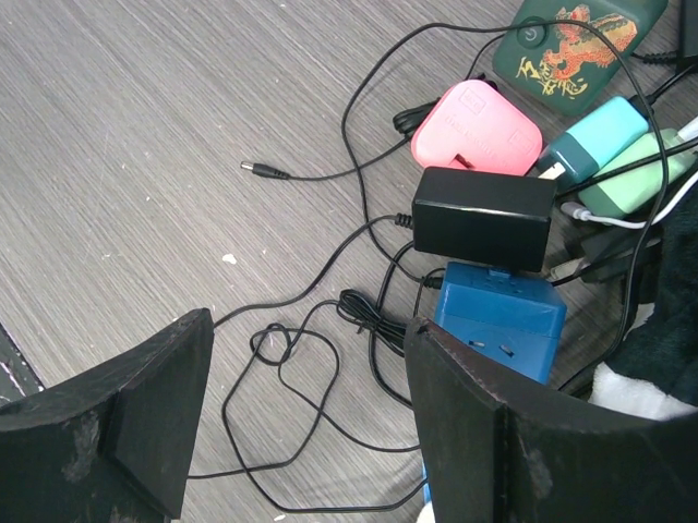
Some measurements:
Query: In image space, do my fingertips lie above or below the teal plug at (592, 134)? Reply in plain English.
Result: The fingertips appear below the teal plug at (592, 134) in the picture.
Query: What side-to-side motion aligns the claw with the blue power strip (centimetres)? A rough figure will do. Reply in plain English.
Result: It comes to 9 cm to the right.
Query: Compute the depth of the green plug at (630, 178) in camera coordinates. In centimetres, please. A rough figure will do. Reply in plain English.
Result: About 23 cm from the camera.
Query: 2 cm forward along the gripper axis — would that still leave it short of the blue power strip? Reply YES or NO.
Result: YES
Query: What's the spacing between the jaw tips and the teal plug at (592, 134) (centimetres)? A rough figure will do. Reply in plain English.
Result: The fingertips are 19 cm from the teal plug at (592, 134).
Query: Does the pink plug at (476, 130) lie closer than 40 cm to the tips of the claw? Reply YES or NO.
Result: YES
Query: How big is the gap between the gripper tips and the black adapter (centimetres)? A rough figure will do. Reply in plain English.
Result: Around 13 cm, I'd say.
